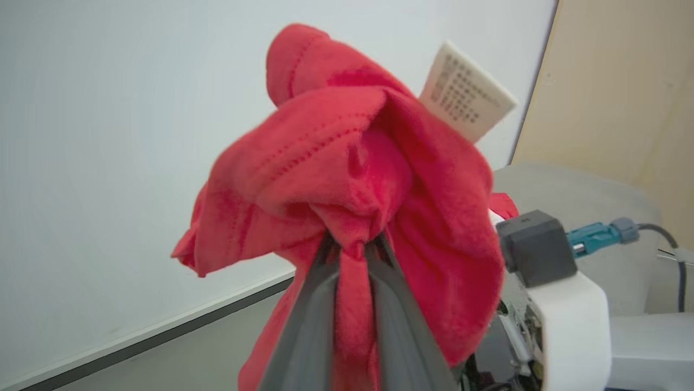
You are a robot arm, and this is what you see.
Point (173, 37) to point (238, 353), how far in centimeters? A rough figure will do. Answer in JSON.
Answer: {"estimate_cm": 74}
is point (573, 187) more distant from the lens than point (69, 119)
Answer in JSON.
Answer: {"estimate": true}
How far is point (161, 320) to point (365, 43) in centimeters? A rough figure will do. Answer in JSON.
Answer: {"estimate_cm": 93}
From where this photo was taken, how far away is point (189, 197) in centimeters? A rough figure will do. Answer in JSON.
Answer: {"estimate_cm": 60}
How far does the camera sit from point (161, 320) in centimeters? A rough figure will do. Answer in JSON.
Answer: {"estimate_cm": 66}
